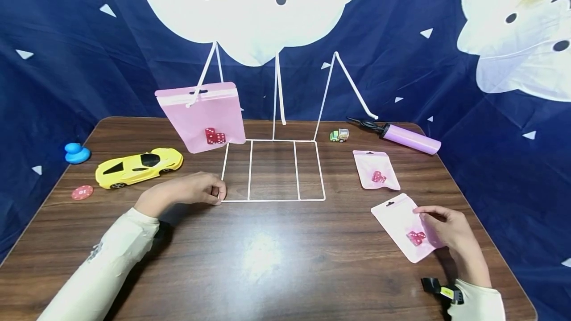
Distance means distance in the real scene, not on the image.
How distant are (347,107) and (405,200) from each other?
0.343 meters

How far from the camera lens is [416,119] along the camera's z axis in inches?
28.63

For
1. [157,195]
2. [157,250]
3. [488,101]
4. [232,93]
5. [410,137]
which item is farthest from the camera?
[410,137]

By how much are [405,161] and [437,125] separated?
0.186m

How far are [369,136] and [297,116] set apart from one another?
0.812 ft

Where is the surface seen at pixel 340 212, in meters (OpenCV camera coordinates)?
(0.114, 0.140, 0.506)

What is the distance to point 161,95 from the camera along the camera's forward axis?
0.275m

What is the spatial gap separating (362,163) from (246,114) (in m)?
0.387

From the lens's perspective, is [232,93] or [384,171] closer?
[232,93]

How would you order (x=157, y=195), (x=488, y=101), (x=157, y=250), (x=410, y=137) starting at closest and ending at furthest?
(x=157, y=195)
(x=157, y=250)
(x=488, y=101)
(x=410, y=137)

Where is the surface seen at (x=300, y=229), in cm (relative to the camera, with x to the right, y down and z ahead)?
(1.8, 17.4, 47.1)

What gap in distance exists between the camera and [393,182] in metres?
0.558

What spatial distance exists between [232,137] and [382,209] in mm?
399

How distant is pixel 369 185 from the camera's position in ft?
1.801

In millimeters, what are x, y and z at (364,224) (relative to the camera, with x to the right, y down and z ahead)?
(169, 169, 494)

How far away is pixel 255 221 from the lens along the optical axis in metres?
0.472

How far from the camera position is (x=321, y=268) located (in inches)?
16.73

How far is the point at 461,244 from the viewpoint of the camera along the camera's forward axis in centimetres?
39.1

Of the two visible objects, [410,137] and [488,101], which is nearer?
[488,101]

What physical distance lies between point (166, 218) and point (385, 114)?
71.0cm

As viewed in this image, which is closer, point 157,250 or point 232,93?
point 232,93

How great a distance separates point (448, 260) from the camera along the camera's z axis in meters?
0.458

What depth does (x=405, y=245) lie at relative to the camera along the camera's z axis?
46.5cm
